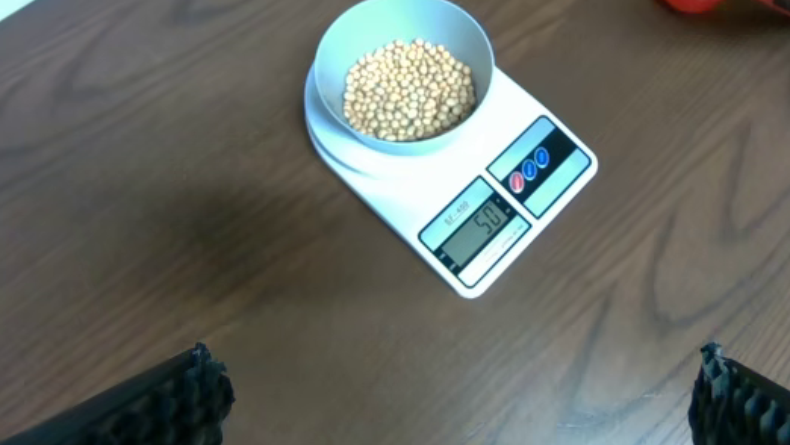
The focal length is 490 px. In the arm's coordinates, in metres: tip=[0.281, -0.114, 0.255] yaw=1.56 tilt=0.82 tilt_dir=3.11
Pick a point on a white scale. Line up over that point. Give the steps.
White scale: at (468, 200)
Going straight down, the gripper lands at: (452, 393)
Offset right in the picture ≈ 0.010 m
Offset up in the picture ≈ 0.134 m
Picture right, in the arm's axes = (cos(yaw), sin(yaw)) = (cos(1.56), sin(1.56)) = (0.011, 1.000)
Picture up, in the arm's axes = (-sin(yaw), cos(yaw)) = (-1.000, 0.011)
Move = offset right × picture right + offset up × picture up = 0.010 × (0.011, 1.000) + 0.134 × (-1.000, 0.011) = (-0.134, 0.011) m
Target = tip + move = (0.281, -0.114) + (-0.134, 0.011) = (0.147, -0.103) m
Distance to move = √((-0.134)² + 0.011²) = 0.134 m
Already lined up (within 0.02 m)? 0.134 ≥ 0.02, so no
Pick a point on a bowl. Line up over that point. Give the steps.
Bowl: at (401, 15)
Going straight down, the gripper lands at: (452, 393)
Offset right in the picture ≈ -0.041 m
Offset up in the picture ≈ 0.256 m
Picture right, in the arm's axes = (cos(yaw), sin(yaw)) = (cos(1.56), sin(1.56)) = (0.011, 1.000)
Picture up, in the arm's axes = (-sin(yaw), cos(yaw)) = (-1.000, 0.011)
Move = offset right × picture right + offset up × picture up = -0.041 × (0.011, 1.000) + 0.256 × (-1.000, 0.011) = (-0.256, -0.038) m
Target = tip + move = (0.281, -0.114) + (-0.256, -0.038) = (0.025, -0.152) m
Distance to move = √((-0.256)² + (-0.038)²) = 0.259 m
Already lined up (within 0.02 m)? 0.259 ≥ 0.02, so no
